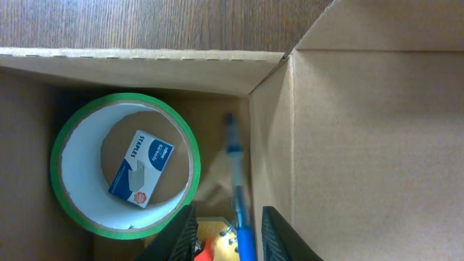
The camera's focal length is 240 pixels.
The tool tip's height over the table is 4 in.
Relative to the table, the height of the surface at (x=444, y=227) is 4 in.
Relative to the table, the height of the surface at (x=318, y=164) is 4 in.
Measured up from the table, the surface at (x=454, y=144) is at 4 in.
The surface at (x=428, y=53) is 4 in above the table.
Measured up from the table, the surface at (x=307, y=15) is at 0 in.
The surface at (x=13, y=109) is 3 in above the table.
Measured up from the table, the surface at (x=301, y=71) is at 4 in.
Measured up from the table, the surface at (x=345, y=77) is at 4 in.
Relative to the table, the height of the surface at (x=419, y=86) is 4 in.
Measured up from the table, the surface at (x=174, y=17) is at 0 in.
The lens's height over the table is 8 in.
